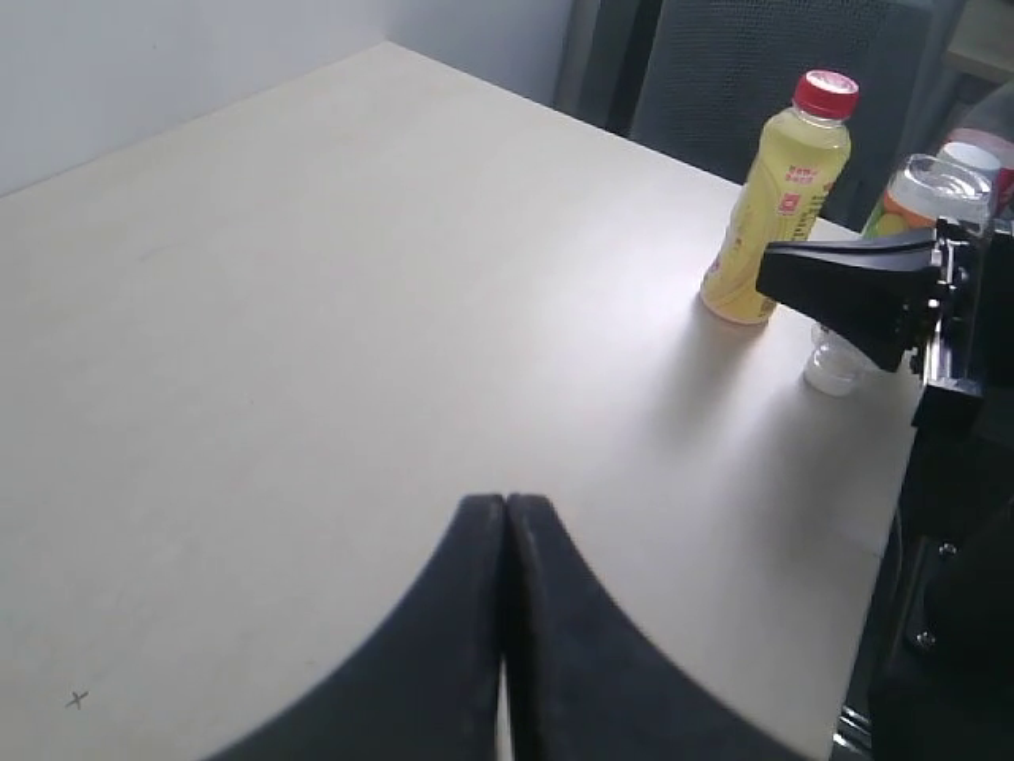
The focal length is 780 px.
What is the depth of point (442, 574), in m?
0.090
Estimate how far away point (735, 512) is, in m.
0.497
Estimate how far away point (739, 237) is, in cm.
61.9
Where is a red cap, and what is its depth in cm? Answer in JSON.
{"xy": [826, 94], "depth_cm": 55.1}
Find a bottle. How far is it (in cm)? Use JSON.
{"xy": [804, 149], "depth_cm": 56.5}
